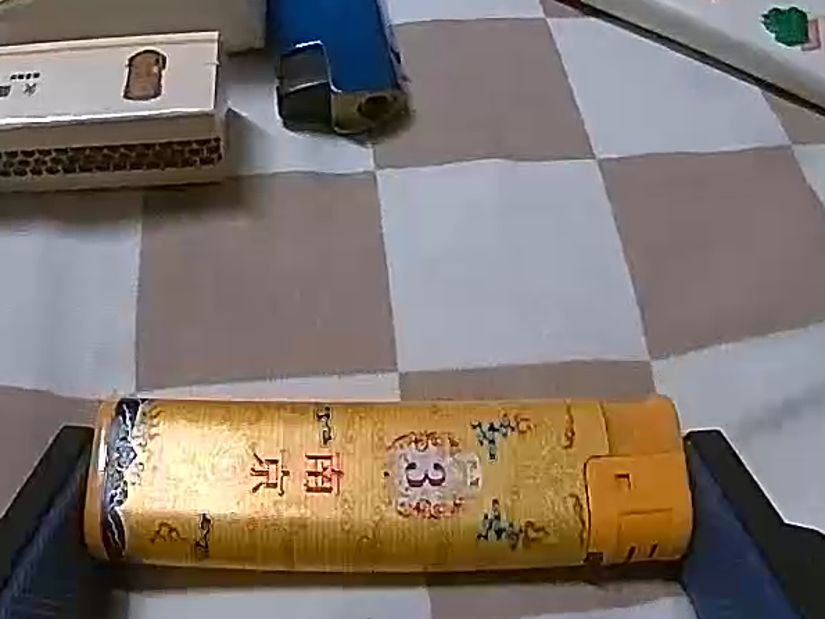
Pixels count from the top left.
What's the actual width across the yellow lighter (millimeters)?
21mm
